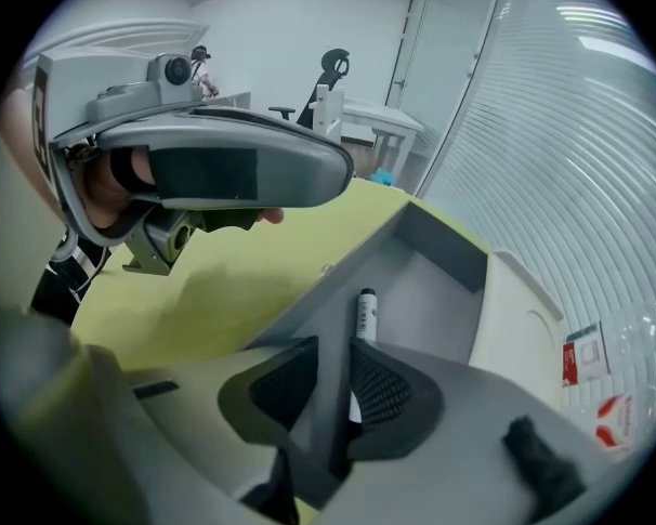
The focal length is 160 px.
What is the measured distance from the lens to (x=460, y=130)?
458 mm

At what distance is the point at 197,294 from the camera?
160mm

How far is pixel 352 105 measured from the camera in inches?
28.83

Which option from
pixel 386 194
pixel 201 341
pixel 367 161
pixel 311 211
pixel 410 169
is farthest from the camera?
pixel 367 161

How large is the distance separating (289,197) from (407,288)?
0.531ft

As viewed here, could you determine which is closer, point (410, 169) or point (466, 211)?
point (466, 211)

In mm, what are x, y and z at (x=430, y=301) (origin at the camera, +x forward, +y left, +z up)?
(168, -118, -46)

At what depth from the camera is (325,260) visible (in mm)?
198

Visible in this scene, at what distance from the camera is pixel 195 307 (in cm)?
15.2

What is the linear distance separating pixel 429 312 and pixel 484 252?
0.090 metres

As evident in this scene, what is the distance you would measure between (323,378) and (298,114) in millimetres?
3141

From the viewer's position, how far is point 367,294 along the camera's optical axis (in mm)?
152

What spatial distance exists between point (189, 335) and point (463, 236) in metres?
0.311

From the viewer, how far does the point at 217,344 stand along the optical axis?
5.39 inches

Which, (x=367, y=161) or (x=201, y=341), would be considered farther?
(x=367, y=161)

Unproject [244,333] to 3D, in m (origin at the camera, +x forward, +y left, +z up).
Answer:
(0.145, 0.083, -0.071)

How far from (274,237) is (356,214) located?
0.129m

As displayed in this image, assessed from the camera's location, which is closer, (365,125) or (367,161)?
(365,125)

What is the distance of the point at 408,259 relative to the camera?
19.7 cm

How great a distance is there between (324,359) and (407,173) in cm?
123.5

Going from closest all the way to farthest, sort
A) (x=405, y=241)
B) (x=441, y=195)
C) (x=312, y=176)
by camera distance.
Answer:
1. (x=312, y=176)
2. (x=405, y=241)
3. (x=441, y=195)

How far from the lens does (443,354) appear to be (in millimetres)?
135

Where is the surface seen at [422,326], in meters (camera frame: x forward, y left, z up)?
(0.153, -0.100, -0.068)
